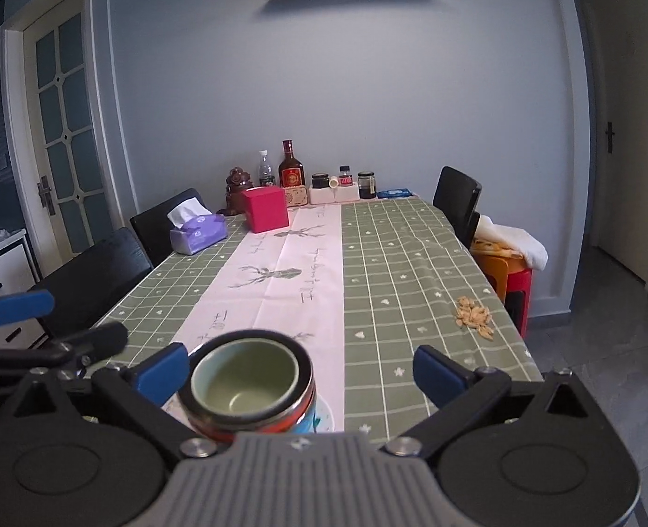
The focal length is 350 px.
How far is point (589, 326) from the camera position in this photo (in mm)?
1474

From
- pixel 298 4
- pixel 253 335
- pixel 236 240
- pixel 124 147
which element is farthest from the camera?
pixel 124 147

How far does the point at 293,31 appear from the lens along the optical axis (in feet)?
3.787

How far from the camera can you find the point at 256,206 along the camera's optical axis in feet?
3.411

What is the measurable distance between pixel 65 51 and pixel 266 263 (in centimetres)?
181.3

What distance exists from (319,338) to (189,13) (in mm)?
1424

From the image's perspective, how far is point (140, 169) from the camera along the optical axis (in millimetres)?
1414

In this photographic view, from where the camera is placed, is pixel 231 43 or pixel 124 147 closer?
pixel 231 43

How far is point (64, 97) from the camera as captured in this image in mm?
1387

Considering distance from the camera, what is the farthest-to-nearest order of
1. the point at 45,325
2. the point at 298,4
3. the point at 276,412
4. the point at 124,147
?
the point at 124,147
the point at 298,4
the point at 45,325
the point at 276,412

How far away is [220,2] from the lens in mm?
1101

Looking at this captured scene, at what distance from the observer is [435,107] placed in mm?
1247

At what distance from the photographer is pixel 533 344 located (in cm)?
146.0

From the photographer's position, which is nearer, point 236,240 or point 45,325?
point 45,325

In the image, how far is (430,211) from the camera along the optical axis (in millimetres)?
1099

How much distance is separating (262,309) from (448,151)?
1.064 metres

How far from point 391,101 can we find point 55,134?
183.3 centimetres

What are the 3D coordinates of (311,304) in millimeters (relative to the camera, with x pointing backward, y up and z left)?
(-634, -75, 23)

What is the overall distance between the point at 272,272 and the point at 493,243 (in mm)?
808

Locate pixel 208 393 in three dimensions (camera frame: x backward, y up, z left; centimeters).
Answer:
(-29.0, -11.8, 10.4)

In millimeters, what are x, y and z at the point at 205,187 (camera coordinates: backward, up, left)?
(-1426, 329, 511)

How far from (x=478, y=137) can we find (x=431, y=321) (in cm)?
105.9

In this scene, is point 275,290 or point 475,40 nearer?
point 275,290
